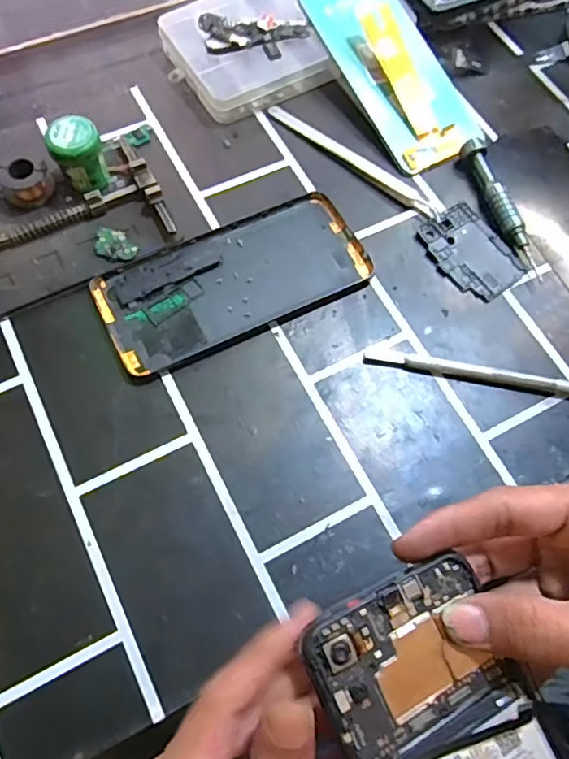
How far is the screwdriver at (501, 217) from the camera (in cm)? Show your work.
Edges: (469, 139), (539, 280)
Actual span parallel to the image plane ≈ 10.3 cm
Span in pixels = sqrt((539 - 469)^2 + (280 - 139)^2) = 157 px
Focal length ≈ 590 px
Depth = focal length * actual span / span in pixels = 590 * 10.3 / 157 = 38.7 cm
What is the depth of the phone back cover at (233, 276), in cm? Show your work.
Edges: (106, 332), (352, 230)
Actual span parallel to the image plane ≈ 16.3 cm
Span in pixels = sqrt((352 - 106)^2 + (332 - 230)^2) = 266 px
Depth = focal length * actual span / span in pixels = 590 * 16.3 / 266 = 36.2 cm
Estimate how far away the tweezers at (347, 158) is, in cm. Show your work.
Edges: (273, 107), (439, 217)
Actual span parallel to the image plane ≈ 13.6 cm
Span in pixels = sqrt((439 - 273)^2 + (217 - 107)^2) = 199 px
Depth = focal length * actual span / span in pixels = 590 * 13.6 / 199 = 40.3 cm
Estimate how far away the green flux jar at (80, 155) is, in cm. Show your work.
Edges: (65, 115), (87, 193)
Actual span parallel to the image plane ≈ 5.0 cm
Span in pixels = sqrt((87 - 65)^2 + (193 - 115)^2) = 81 px
Depth = focal length * actual span / span in pixels = 590 * 5.0 / 81 = 36.4 cm
